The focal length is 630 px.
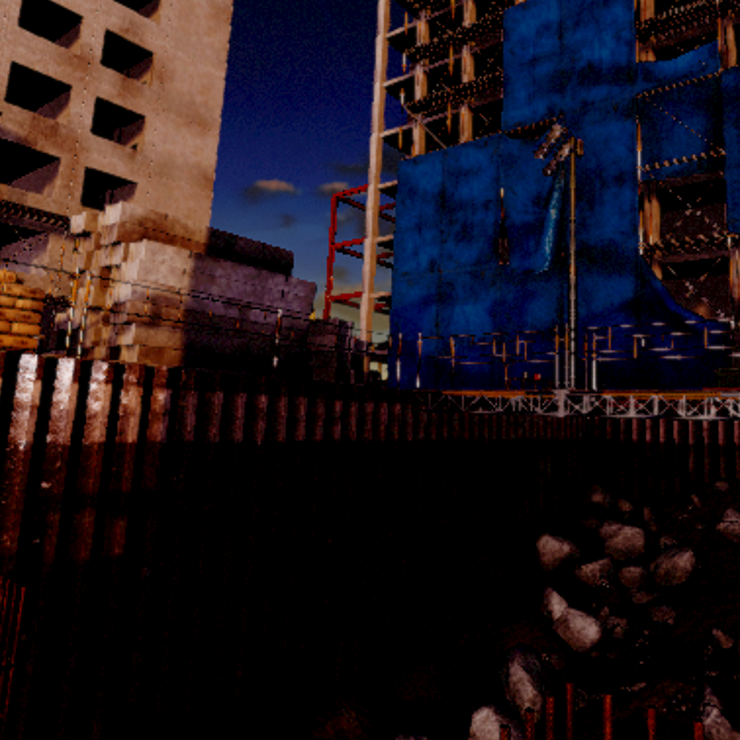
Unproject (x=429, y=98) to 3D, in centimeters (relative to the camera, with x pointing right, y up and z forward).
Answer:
(400, 1777, 3907)

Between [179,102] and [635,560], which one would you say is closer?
[635,560]

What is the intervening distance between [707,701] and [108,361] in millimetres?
12068

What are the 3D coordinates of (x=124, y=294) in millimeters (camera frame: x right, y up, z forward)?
(-4256, 1398, 11538)

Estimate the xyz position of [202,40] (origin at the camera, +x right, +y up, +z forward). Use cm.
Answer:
(-1032, 2079, 3869)

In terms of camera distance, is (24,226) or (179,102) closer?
(24,226)

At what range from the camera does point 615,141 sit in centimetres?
3001

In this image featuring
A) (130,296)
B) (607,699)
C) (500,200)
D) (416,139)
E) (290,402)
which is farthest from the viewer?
(416,139)

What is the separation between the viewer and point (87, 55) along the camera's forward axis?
33746mm

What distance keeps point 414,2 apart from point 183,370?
4016cm

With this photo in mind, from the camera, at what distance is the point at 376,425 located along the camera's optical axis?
49.1 feet

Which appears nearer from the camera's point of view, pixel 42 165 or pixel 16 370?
pixel 16 370

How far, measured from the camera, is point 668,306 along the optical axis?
89.4ft

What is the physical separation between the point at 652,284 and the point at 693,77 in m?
10.4

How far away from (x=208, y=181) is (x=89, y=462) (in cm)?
3227

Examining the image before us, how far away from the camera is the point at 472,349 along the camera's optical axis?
35143 mm

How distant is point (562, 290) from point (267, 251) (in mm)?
21399

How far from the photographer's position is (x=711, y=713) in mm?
11083

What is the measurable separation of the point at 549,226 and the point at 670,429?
14.0m

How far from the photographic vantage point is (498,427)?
1894 centimetres

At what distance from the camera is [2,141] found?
32732 millimetres

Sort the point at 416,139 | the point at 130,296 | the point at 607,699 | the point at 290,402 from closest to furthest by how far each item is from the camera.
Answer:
1. the point at 607,699
2. the point at 130,296
3. the point at 290,402
4. the point at 416,139

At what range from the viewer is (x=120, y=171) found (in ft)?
115
